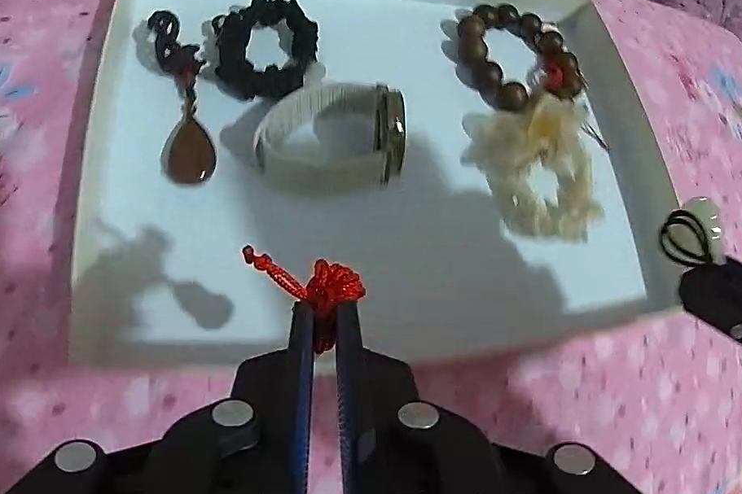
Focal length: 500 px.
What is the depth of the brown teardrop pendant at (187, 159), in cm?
25.0
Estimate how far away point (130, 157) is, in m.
0.243
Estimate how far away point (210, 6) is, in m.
0.294
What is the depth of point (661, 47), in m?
0.363
